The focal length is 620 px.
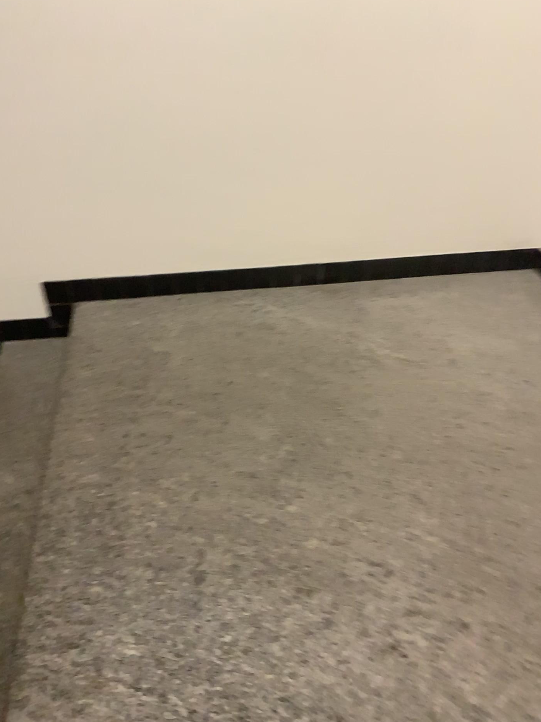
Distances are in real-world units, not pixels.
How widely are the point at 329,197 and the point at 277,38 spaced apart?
60 cm

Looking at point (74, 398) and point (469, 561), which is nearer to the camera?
point (469, 561)

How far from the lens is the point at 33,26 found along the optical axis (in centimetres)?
181

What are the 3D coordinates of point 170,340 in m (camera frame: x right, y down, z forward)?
(-0.36, -0.07, 2.19)

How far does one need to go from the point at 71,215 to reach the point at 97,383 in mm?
634

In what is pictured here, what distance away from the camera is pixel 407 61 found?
206 cm

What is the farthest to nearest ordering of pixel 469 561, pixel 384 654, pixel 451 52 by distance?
pixel 451 52 > pixel 469 561 > pixel 384 654

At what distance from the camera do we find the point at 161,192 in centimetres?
220

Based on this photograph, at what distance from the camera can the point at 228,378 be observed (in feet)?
6.68

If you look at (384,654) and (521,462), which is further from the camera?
(521,462)

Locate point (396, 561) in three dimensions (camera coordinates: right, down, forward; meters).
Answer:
(0.31, 0.49, 1.51)

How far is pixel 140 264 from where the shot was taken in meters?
2.36

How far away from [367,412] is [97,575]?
906mm

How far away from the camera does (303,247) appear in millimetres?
2449

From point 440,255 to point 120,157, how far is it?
4.38ft

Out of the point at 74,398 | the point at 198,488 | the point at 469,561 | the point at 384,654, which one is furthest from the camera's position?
the point at 74,398

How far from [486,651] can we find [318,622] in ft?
1.19

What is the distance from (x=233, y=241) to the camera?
2379 millimetres

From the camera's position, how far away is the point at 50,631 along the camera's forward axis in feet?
4.50

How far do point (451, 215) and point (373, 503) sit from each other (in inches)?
52.8

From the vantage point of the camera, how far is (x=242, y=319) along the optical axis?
230cm

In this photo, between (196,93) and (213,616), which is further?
(196,93)

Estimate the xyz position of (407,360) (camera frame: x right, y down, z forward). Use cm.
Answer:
(47, 0, 212)
